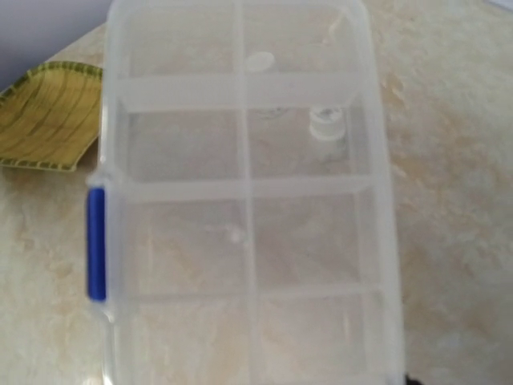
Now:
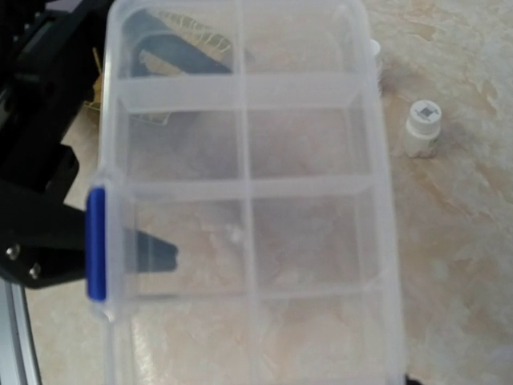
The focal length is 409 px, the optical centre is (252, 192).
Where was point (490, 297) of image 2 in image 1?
[425, 287]
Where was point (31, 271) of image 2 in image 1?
moved
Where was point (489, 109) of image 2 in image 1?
[396, 101]
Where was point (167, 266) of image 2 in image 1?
moved
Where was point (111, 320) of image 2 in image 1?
on the gripper
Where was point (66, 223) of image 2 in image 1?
moved
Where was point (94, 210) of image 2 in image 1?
on the gripper
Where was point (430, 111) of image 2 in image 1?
[331, 111]
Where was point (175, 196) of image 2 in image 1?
moved
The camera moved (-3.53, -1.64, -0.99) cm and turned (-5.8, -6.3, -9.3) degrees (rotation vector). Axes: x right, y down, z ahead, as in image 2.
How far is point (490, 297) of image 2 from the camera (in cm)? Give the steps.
Match in image 1: (425, 287)
Lens distortion: too large to triangulate
Estimated depth ≈ 27.4 cm
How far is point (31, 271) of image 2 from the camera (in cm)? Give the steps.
Match in image 1: it moved, so can't triangulate
Estimated depth ≈ 15.3 cm
